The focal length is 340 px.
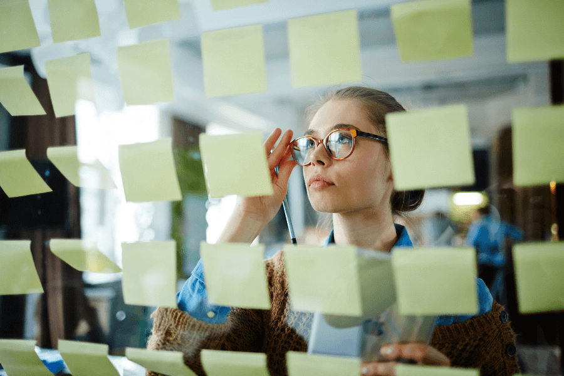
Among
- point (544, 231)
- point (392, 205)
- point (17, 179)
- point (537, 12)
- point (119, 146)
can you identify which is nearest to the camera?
point (537, 12)

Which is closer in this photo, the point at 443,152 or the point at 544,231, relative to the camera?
the point at 443,152

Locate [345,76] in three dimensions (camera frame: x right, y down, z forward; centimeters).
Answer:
(7, -13, 38)

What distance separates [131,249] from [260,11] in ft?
1.24

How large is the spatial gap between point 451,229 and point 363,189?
21 cm

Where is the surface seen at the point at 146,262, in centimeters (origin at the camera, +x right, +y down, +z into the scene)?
(-19, 10, 47)

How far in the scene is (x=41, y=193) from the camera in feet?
1.98

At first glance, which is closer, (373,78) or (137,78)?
(137,78)

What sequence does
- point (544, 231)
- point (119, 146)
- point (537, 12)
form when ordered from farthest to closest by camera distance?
1. point (119, 146)
2. point (544, 231)
3. point (537, 12)

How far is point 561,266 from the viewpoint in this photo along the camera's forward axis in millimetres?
342

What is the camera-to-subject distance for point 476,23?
373 mm

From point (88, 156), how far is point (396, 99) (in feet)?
1.73

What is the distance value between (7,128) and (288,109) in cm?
53

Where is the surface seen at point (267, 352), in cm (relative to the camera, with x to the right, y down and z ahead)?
(-3, 33, 68)

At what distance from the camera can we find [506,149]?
392mm

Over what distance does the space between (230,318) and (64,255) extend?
0.31 metres

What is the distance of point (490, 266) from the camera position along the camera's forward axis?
0.56 m

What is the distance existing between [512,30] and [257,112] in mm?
363

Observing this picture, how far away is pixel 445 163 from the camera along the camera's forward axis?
0.34m

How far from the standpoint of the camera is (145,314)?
0.60 metres

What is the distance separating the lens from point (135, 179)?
1.56 feet

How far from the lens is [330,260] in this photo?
1.31ft

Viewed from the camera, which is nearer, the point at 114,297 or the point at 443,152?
the point at 443,152
